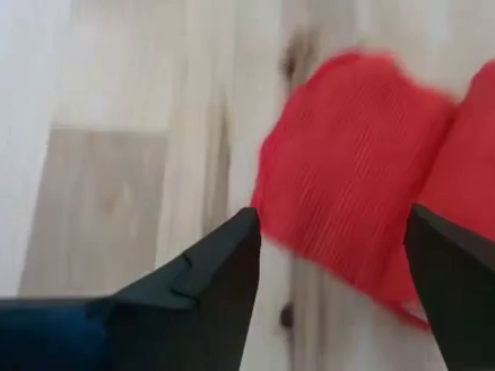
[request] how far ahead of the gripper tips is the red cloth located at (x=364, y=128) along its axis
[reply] roughly 42 millimetres
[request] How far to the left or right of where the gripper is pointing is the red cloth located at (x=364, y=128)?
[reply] 14 millimetres to the right
